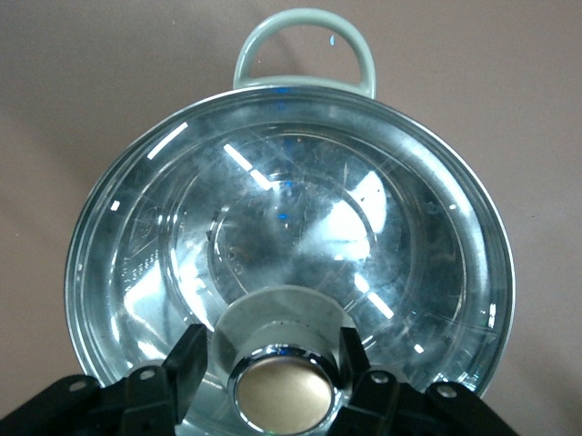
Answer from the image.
what is distance of the spot at pixel x=177, y=36 to the camera
In metres, please. Roughly is fine. -> 0.28 meters
what is distance of the spot at pixel x=436, y=138 to the camera
In metres, please. Roughly is fine. -> 0.16 meters
what is distance of the spot at pixel x=521, y=411 to the camera
In metres, please. Roughly is fine. -> 0.37 meters
what is distance of the spot at pixel x=67, y=85 to the camera
In metres, please. Roughly is fine. -> 0.29 meters
what is distance of the spot at pixel x=416, y=392 to the camera
In metres, please. Roughly is fine. -> 0.11 meters
what is distance of the spot at pixel x=368, y=348 to the camera
In metres, please. Roughly is fine. -> 0.25 meters
Next, the distance between the spot at pixel x=521, y=411 and the spot at pixel x=156, y=367. In metres, please. Roughly is fine. -> 0.41 meters
